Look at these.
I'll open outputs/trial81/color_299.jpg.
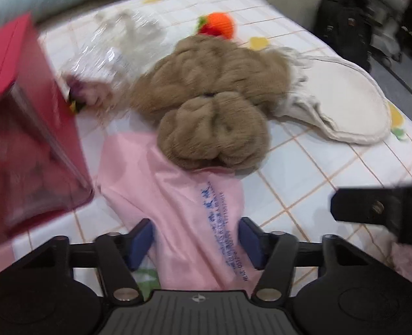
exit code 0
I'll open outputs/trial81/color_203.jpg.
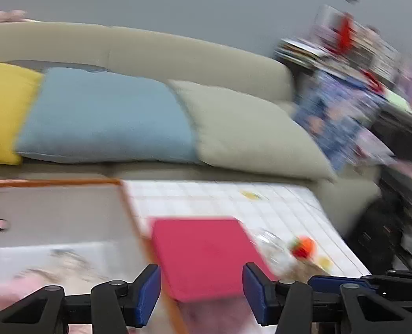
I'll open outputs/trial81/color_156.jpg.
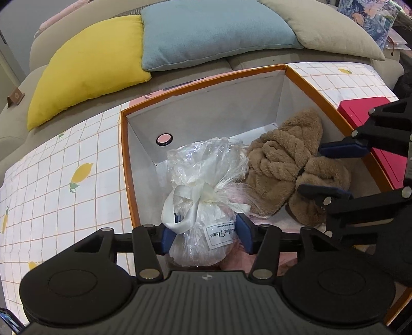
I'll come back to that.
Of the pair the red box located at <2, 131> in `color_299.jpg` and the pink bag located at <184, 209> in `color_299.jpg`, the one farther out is the pink bag.
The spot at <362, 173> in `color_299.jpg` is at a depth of 0.19m.
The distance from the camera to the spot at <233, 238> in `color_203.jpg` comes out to 0.32m.
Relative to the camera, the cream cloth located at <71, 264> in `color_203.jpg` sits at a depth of 0.36m.
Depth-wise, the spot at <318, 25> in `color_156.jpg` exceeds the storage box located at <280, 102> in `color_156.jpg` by 0.10m.
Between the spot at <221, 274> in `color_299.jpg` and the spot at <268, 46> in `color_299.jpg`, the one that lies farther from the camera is the spot at <268, 46> in `color_299.jpg`.
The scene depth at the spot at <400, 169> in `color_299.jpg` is 0.19m.
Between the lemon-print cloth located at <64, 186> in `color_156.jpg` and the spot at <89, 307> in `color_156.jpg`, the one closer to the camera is the spot at <89, 307> in `color_156.jpg`.
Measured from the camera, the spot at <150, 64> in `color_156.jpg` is 0.36m away.
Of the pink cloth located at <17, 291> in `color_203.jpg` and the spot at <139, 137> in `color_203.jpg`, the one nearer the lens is the pink cloth located at <17, 291> in `color_203.jpg`.
